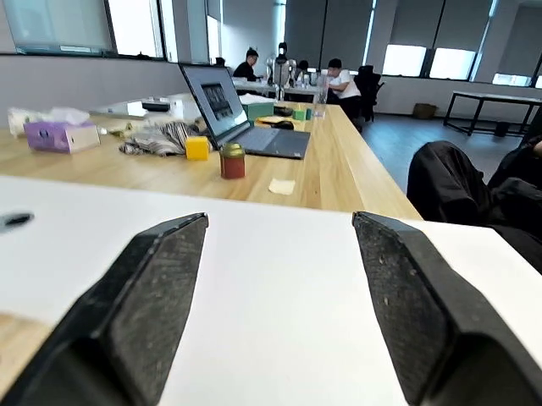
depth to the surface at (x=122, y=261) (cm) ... 6
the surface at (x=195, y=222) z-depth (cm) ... 9
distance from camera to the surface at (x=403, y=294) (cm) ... 6
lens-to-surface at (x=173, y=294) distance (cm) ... 7
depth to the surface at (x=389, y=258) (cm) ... 7
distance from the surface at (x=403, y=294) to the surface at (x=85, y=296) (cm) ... 7
